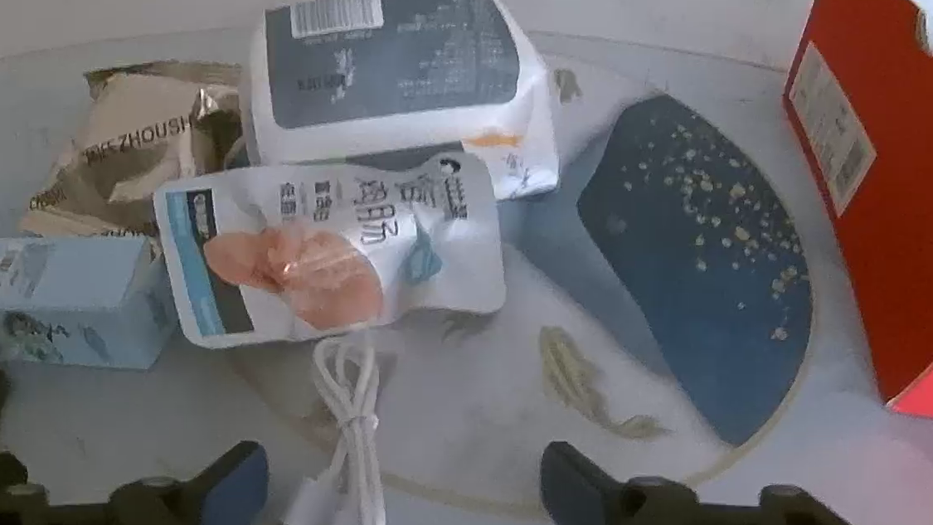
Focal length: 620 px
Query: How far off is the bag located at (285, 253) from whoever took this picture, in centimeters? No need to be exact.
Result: The bag located at (285, 253) lies at roughly 19cm from the camera.
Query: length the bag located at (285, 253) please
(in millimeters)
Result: In real life, the bag located at (285, 253) is about 107mm long.
